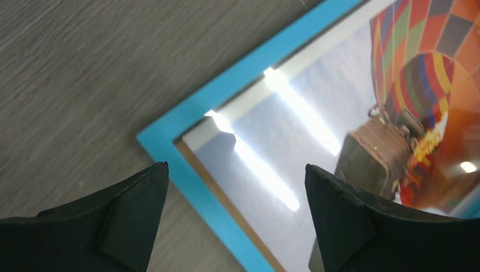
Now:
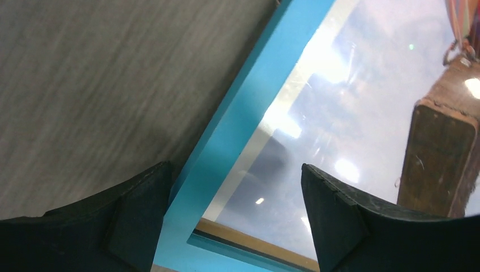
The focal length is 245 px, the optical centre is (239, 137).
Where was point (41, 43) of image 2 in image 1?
[143, 78]
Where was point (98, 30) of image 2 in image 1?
[174, 76]
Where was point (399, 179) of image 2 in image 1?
hidden
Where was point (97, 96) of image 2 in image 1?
[164, 110]
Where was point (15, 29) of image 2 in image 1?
[133, 70]
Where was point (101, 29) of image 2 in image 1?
[175, 75]
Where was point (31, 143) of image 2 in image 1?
[120, 131]
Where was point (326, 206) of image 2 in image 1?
on the gripper
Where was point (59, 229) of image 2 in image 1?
on the gripper
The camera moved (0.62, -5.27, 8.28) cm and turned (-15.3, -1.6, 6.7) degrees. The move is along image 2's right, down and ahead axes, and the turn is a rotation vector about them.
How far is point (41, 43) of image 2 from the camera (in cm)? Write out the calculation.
In image 1: (143, 78)
Lens distortion: small
Without the rotation = (143, 78) rotated by (15.3, 1.6, -6.7) degrees = (131, 16)
Parallax in x = 131 − 41 = 90 px
Pixels from centre = 131 − 239 = -108 px
Depth = (focal length × move right − pixels from centre × move ahead) / parallax = (245 × 0.62 − (-108) × 8.28) / 90 = (151.9 − (-894.24)) / 90 = 1046.14 / 90 = 11.6 cm
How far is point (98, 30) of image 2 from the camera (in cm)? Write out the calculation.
In image 1: (174, 76)
Lens distortion: small
Without the rotation = (174, 76) rotated by (15.3, 1.6, -6.7) degrees = (163, 10)
Parallax in x = 163 − 98 = 65 px
Pixels from centre = 163 − 239 = -76 px
Depth = (focal length × move right − pixels from centre × move ahead) / parallax = (245 × 0.62 − (-76) × 8.28) / 65 = (151.9 − (-629.28)) / 65 = 781.18 / 65 = 12.0 cm
